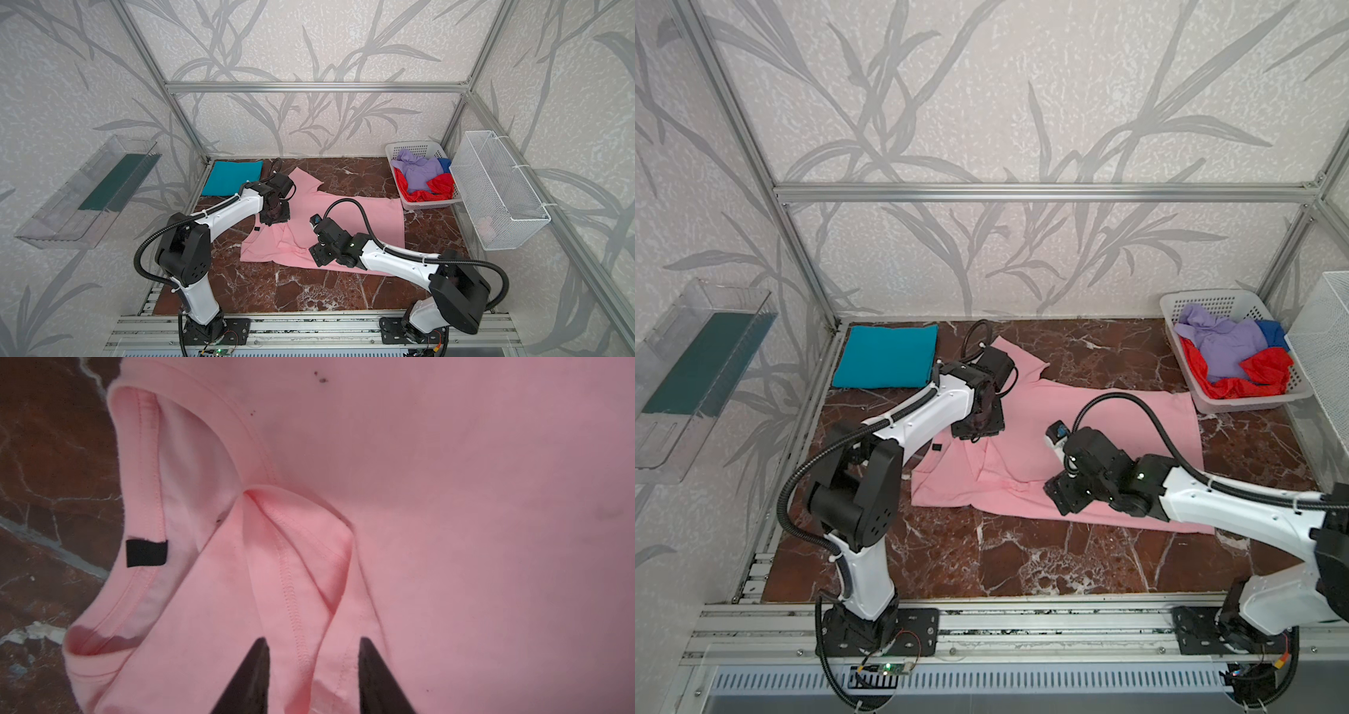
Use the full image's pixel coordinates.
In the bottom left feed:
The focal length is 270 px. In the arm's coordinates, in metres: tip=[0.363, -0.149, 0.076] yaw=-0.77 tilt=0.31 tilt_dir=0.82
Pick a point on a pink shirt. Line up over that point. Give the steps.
Pink shirt: at (468, 451)
Spot straight below the gripper: (310, 574)
Gap right in the image ≈ 0.087 m
Gap up in the image ≈ 0.067 m
Image right, in the arm's axes = (cos(yaw), sin(yaw)) = (cos(-0.77), sin(-0.77)) = (0.718, -0.696)
Image up, in the arm's axes = (-sin(yaw), cos(yaw)) = (0.696, 0.718)
Move = gap right * image right + gap up * image up = 0.087 * (0.718, -0.696) + 0.067 * (0.696, 0.718) = (0.109, -0.012) m
New position = tip + move = (0.363, -0.149) + (0.109, -0.012) = (0.472, -0.161) m
Length of the move = sqrt(0.109^2 + (-0.012)^2) = 0.110 m
Lined up before moving (within 0.02 m)? 0.110 >= 0.02, so no
